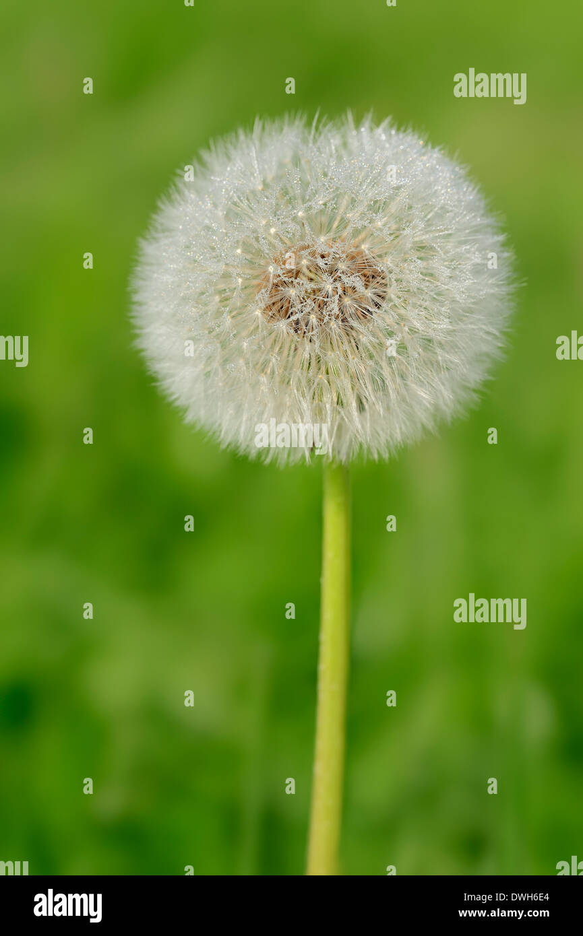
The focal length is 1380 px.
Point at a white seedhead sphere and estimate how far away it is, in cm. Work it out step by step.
Pixel: (323, 289)
Endpoints: (134, 312), (511, 266)
Span in pixels = √((511 − 134)² + (312 − 266)²) = 380 px
Physical span ≈ 4.5 cm
Distance = focal length × physical span ÷ span in pixels = 1380 × 4.5 ÷ 380 = 16.3 cm
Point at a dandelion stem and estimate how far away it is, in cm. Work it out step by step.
Pixel: (331, 674)
Endpoints: (323, 873), (338, 466)
Span in pixels = √((338 − 323)² + (873 − 466)²) = 407 px
Physical span ≈ 4.7 cm
Distance = focal length × physical span ÷ span in pixels = 1380 × 4.7 ÷ 407 = 15.9 cm
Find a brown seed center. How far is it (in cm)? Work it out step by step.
Pixel: (323, 287)
Endpoints: (258, 295), (386, 278)
Span in pixels = √((386 − 258)² + (295 − 278)²) = 129 px
Physical span ≈ 1.5 cm
Distance = focal length × physical span ÷ span in pixels = 1380 × 1.5 ÷ 129 = 16.0 cm
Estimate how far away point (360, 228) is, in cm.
16.3
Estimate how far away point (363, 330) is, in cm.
15.9
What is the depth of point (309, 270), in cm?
16.1
